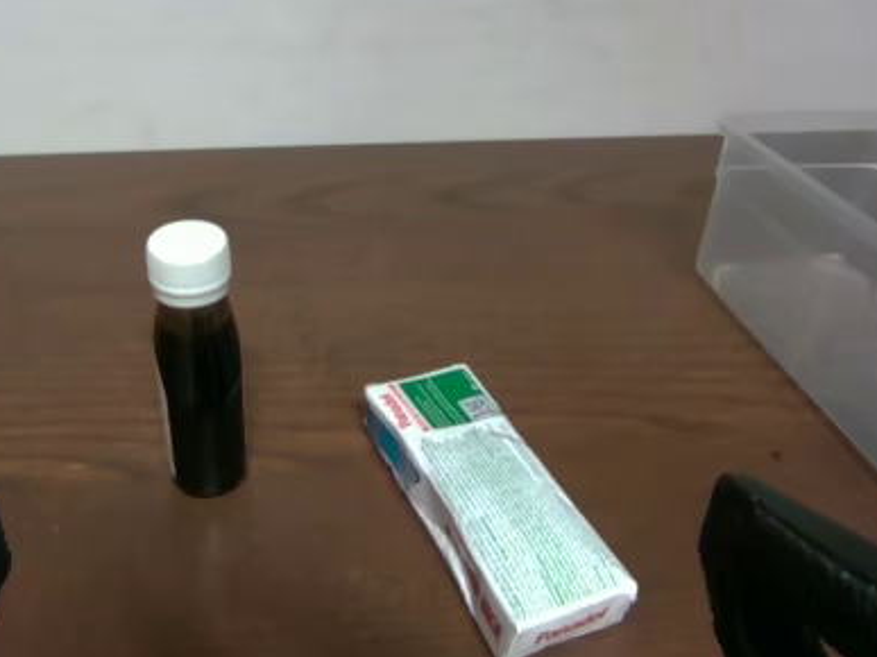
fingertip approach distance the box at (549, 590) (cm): 10
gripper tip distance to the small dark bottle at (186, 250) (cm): 17
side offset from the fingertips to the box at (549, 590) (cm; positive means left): -7
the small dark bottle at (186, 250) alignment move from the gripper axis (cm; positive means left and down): (5, 4)
